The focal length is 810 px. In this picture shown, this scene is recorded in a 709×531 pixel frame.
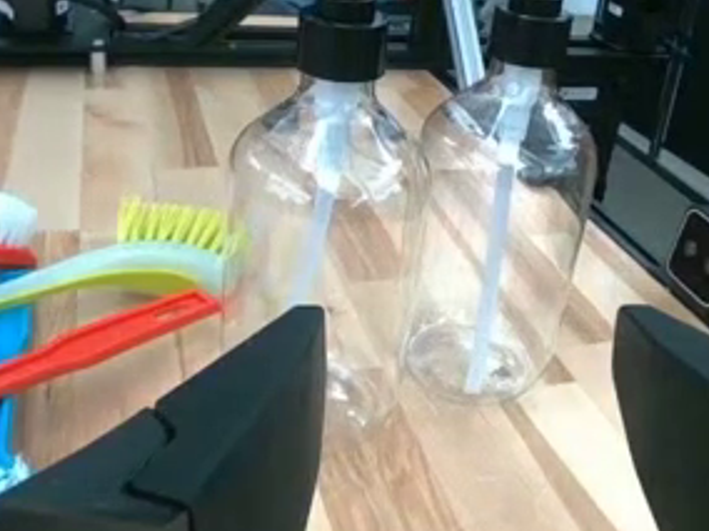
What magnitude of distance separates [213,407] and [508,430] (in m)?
0.294

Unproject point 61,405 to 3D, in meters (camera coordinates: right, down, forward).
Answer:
(-0.121, 0.057, 0.346)

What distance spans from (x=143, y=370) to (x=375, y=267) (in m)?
0.132

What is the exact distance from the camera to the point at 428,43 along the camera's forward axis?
2.582 ft

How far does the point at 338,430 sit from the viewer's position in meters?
0.337

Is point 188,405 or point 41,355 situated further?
point 41,355

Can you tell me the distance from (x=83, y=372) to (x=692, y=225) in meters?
0.325

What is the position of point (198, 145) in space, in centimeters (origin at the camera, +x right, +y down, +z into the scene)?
(-11.2, -8.7, 58.9)

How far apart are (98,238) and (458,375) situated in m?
0.226

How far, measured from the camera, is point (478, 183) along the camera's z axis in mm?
307

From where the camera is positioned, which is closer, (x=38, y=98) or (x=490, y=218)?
(x=490, y=218)

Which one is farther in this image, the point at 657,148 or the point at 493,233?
the point at 657,148

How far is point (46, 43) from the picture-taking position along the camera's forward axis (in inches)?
27.36

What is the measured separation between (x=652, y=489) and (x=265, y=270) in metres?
0.217

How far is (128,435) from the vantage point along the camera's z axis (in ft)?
0.235

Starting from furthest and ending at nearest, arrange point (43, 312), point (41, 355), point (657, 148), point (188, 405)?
point (657, 148) > point (43, 312) > point (41, 355) > point (188, 405)

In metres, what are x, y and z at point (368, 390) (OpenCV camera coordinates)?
(0.006, 0.050, 0.333)

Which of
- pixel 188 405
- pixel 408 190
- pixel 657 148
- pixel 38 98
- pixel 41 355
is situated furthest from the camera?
pixel 657 148

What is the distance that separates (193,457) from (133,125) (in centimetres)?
57.7

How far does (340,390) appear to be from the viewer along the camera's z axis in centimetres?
32.5

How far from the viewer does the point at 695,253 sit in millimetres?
440

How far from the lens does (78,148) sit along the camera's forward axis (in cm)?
56.7

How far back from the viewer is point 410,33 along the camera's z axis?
2.637 feet
